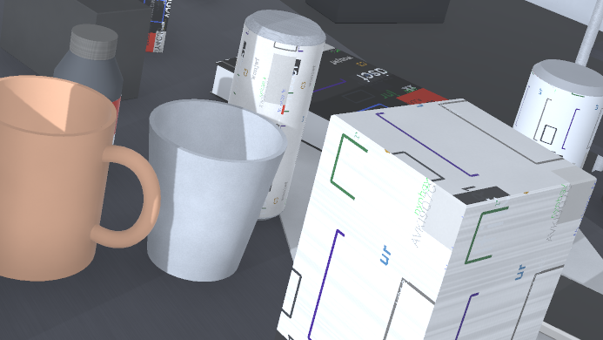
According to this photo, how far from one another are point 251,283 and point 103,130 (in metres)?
0.138

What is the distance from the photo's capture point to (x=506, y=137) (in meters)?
0.415

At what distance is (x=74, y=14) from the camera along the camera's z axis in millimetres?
812

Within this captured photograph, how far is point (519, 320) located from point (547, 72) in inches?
12.91

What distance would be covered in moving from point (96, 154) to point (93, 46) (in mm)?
118

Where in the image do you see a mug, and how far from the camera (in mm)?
(46,178), 578 mm

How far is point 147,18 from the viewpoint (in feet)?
2.725

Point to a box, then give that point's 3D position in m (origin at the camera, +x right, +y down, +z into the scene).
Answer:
(63, 5), at (-0.183, -0.126, 0.819)

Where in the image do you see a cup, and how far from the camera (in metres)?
(207, 187), 0.605 metres

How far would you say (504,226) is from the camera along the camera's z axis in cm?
37.3

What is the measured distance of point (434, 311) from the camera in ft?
1.219

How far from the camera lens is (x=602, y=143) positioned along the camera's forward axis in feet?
6.175

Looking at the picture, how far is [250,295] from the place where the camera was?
0.645 meters

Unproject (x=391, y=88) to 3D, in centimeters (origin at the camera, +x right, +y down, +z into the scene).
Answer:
(7.8, -7.0, 92.4)

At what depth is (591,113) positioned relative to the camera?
2.320 ft

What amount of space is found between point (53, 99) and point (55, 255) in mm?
97

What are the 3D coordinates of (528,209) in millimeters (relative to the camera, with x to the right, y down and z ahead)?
(80, 14, 378)
